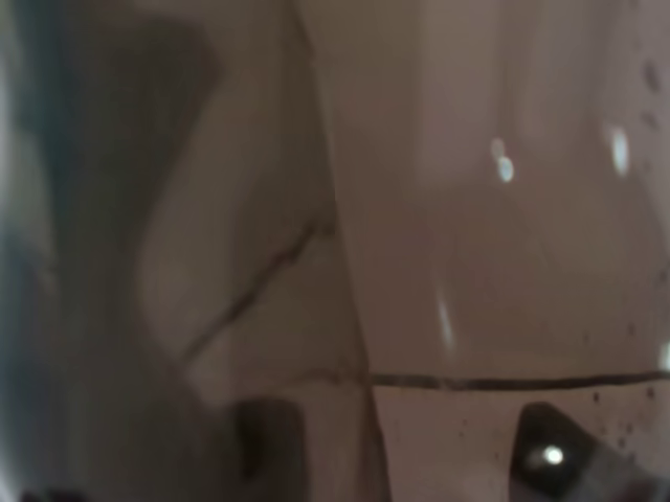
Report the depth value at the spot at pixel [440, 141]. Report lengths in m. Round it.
Its depth is about 0.29 meters.

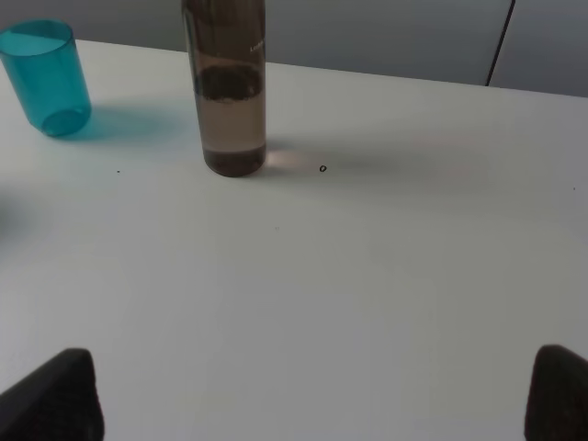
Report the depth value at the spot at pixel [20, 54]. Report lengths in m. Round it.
Its depth is about 0.53 meters.

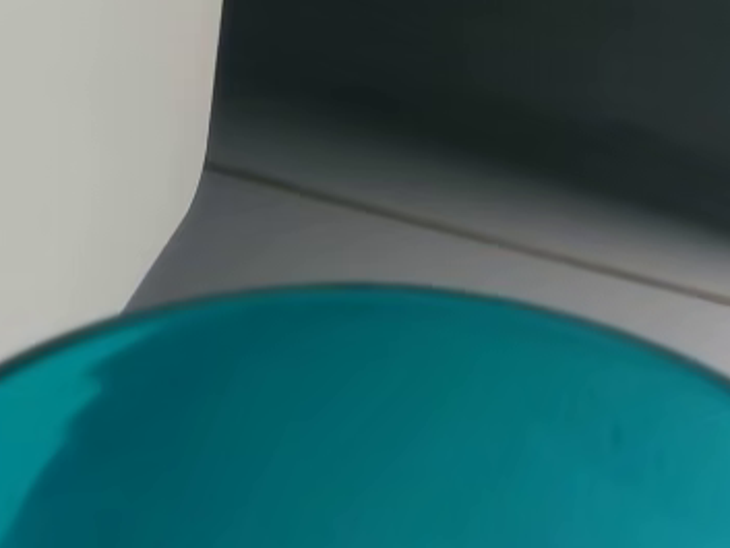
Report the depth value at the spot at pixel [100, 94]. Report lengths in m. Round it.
Its depth is about 0.43 meters.

